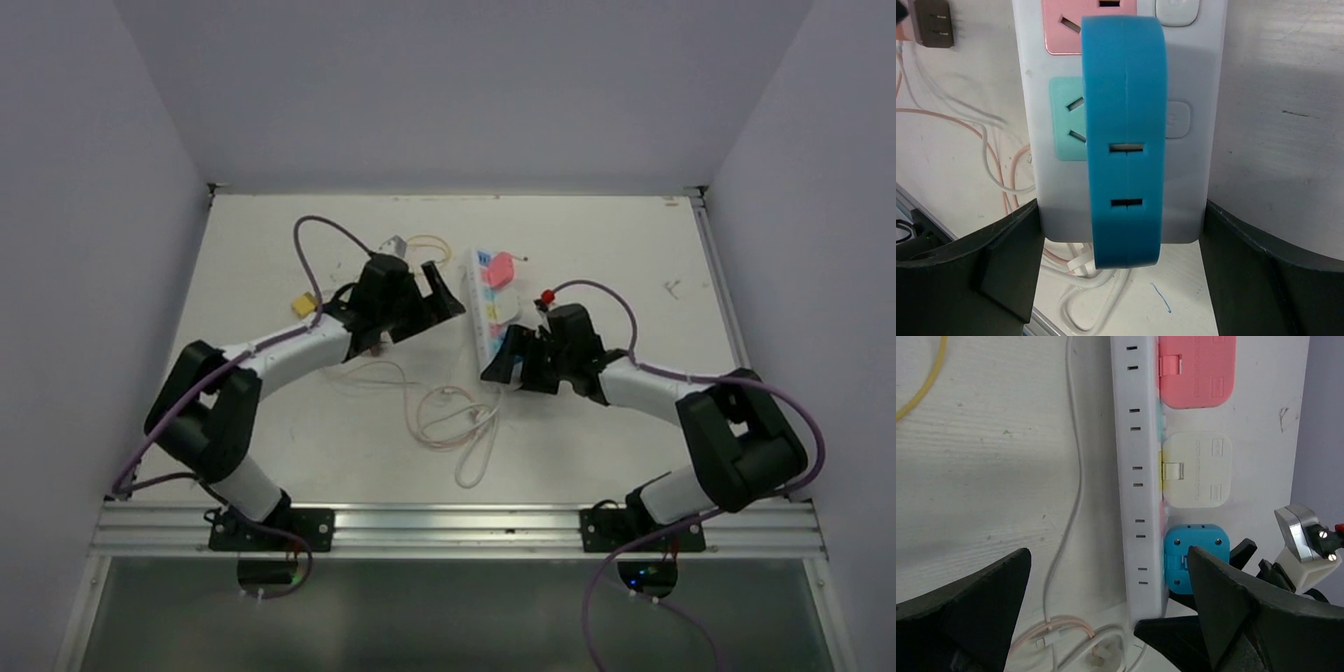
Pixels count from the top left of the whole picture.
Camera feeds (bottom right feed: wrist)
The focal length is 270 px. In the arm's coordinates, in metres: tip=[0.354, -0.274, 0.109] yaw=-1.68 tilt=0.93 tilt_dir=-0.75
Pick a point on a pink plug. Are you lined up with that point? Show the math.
Pink plug: at (1197, 371)
Going straight down, the gripper lands at: (1039, 522)
Error right in the image ≈ 0.092 m
Error up in the image ≈ 0.116 m
Image right, in the arm's axes = (cos(yaw), sin(yaw)) = (cos(-1.68), sin(-1.68)) = (-0.109, -0.994)
Image up, in the arm's axes = (-sin(yaw), cos(yaw)) = (0.994, -0.109)
Move = error right × image right + error up × image up = 0.092 × (-0.109, -0.994) + 0.116 × (0.994, -0.109) = (0.105, -0.104) m
New position = tip + move = (0.354, -0.274) + (0.105, -0.104) = (0.459, -0.378) m
Distance to move = √(0.105² + (-0.104)²) = 0.148 m
Lined up (within 0.02 m)? 0.148 ≥ 0.02, so no
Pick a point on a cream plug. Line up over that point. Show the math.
Cream plug: at (1197, 469)
Going straight down, the gripper lands at: (1039, 522)
Error right in the image ≈ 0.103 m
Error up in the image ≈ 0.043 m
Image right, in the arm's axes = (cos(yaw), sin(yaw)) = (cos(-1.68), sin(-1.68)) = (-0.109, -0.994)
Image up, in the arm's axes = (-sin(yaw), cos(yaw)) = (0.994, -0.109)
Move = error right × image right + error up × image up = 0.103 × (-0.109, -0.994) + 0.043 × (0.994, -0.109) = (0.032, -0.107) m
New position = tip + move = (0.354, -0.274) + (0.032, -0.107) = (0.386, -0.381) m
Distance to move = √(0.032² + (-0.107)²) = 0.112 m
Already lined up (within 0.02 m)? 0.112 ≥ 0.02, so no
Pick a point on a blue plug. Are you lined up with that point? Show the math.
Blue plug: at (1201, 537)
Going straight down, the gripper lands at: (1039, 522)
Error right in the image ≈ 0.119 m
Error up in the image ≈ -0.016 m
Image right, in the arm's axes = (cos(yaw), sin(yaw)) = (cos(-1.68), sin(-1.68)) = (-0.109, -0.994)
Image up, in the arm's axes = (-sin(yaw), cos(yaw)) = (0.994, -0.109)
Move = error right × image right + error up × image up = 0.119 × (-0.109, -0.994) + (-0.016) × (0.994, -0.109) = (-0.029, -0.117) m
New position = tip + move = (0.354, -0.274) + (-0.029, -0.117) = (0.325, -0.391) m
Distance to move = √((-0.029)² + (-0.117)²) = 0.121 m
Lined up (within 0.02 m)? 0.121 ≥ 0.02, so no
